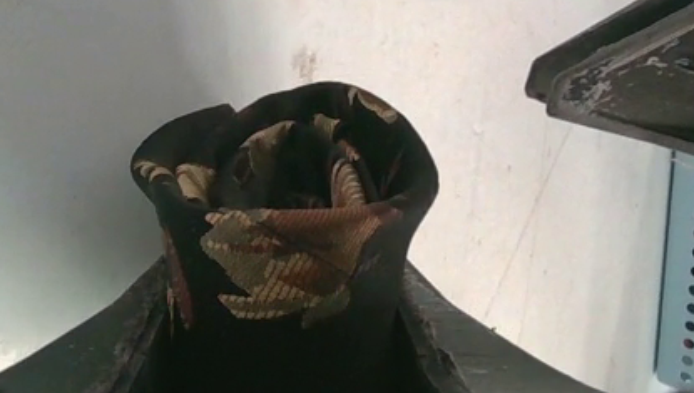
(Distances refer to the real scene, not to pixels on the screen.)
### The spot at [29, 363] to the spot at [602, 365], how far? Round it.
about 46 cm

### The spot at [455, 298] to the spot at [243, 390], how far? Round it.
about 22 cm

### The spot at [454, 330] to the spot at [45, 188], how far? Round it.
about 11 cm

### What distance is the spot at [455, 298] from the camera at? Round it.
about 32 cm

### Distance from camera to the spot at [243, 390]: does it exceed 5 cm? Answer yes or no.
yes

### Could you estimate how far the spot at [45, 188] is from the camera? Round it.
about 16 cm

